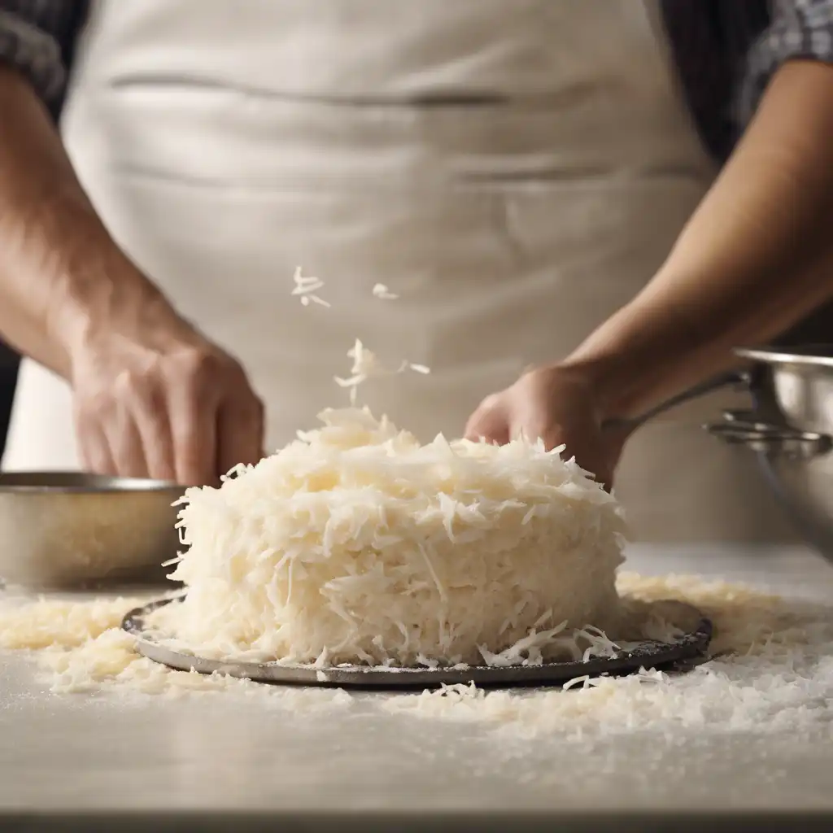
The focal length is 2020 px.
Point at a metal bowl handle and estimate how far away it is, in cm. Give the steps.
Position in the image: (682, 399)
Edges: (604, 427), (749, 374)
Apparent size = sqrt((749 - 604)**2 + (427 - 374)**2) = 154 px
Physical size ~ 7.9 cm
Distance from the camera = focal length * physical size / apparent size = 2020 * 7.9 / 154 = 103.6 cm
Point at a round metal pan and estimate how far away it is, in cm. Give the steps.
Position in the image: (425, 678)
Edges: (138, 649), (696, 661)
Apparent size = sqrt((696 - 138)**2 + (661 - 649)**2) = 558 px
Physical size ~ 23.4 cm
Distance from the camera = focal length * physical size / apparent size = 2020 * 23.4 / 558 = 84.7 cm
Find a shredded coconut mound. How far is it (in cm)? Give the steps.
Position in the image: (394, 552)
Edges: (181, 559), (621, 546)
Apparent size = sqrt((621 - 181)**2 + (559 - 546)**2) = 440 px
Physical size ~ 19.0 cm
Distance from the camera = focal length * physical size / apparent size = 2020 * 19.0 / 440 = 87.2 cm
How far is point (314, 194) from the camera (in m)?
1.334
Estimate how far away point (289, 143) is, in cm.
134.2
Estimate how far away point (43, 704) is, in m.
0.817
